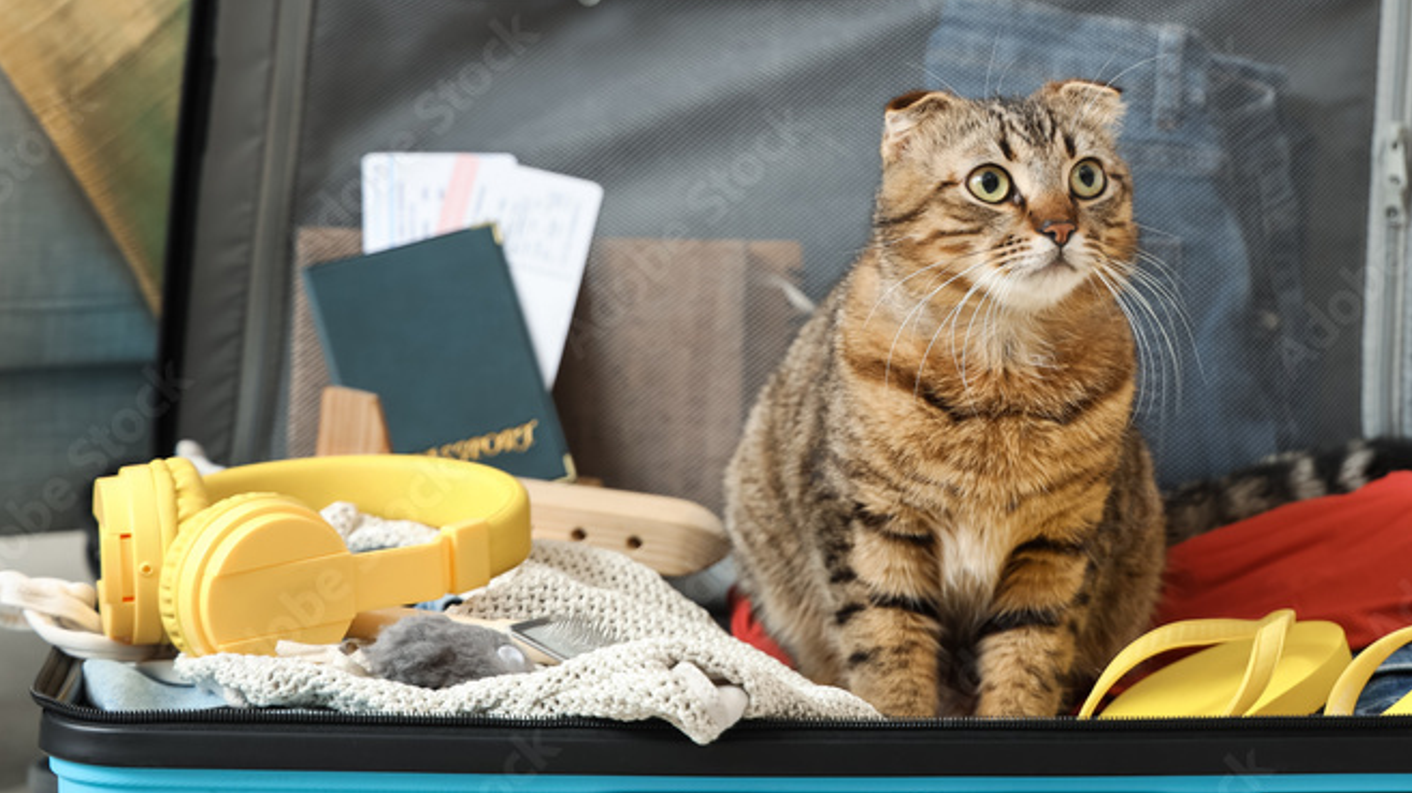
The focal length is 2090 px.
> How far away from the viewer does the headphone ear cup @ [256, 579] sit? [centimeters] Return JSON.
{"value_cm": 84.4}
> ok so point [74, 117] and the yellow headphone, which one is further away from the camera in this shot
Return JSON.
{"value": "point [74, 117]"}
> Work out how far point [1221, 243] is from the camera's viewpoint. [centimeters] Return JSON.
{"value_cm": 114.2}
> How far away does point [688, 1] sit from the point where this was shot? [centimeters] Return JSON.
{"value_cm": 119.1}
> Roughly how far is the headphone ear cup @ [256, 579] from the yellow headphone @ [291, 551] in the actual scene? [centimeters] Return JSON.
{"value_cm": 1.8}
